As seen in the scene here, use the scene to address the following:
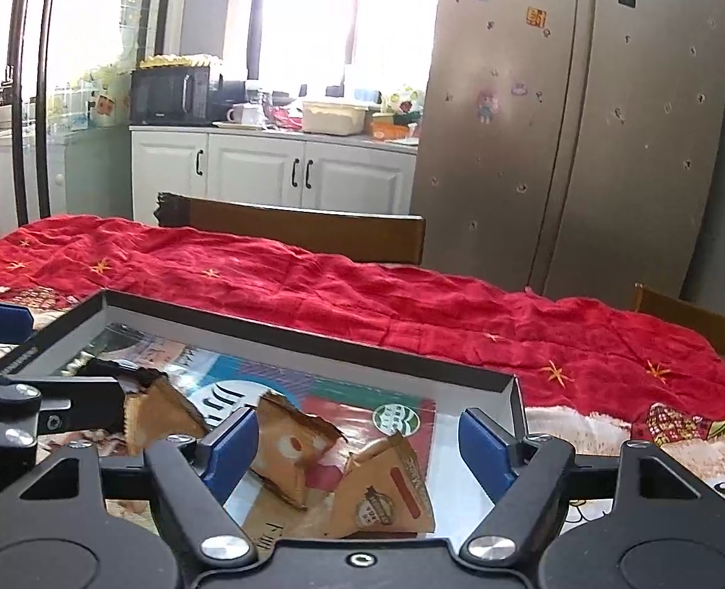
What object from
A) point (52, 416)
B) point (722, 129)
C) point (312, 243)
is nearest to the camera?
point (52, 416)

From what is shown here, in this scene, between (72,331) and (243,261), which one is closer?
(72,331)

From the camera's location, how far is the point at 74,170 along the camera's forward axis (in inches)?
68.23

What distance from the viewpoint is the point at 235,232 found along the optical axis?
2.400ft

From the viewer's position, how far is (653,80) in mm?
985

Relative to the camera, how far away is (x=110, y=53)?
5.551 feet

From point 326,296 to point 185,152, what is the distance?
1659 mm

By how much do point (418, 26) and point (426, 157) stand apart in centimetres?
97.9

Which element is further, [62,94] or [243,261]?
[62,94]

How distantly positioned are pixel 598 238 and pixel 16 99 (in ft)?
6.87

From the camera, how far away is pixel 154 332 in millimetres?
324

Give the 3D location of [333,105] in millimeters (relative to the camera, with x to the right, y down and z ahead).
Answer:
(-113, -746, 1686)

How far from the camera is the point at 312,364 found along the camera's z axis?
304 mm

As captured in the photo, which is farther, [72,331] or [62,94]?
[62,94]

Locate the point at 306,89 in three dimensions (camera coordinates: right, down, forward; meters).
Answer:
(-0.270, -0.989, 2.029)

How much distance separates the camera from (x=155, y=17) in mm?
1848

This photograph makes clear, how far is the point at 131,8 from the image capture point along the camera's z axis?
1.70m

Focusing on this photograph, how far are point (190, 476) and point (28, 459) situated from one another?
49 mm

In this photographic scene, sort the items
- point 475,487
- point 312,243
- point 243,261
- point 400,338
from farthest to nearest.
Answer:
1. point 312,243
2. point 243,261
3. point 400,338
4. point 475,487

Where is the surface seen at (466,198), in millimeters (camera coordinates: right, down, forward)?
(297, -276, 1260)

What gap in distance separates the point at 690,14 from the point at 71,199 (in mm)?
2482

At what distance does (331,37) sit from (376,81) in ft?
1.10

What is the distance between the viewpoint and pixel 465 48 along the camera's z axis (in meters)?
1.10
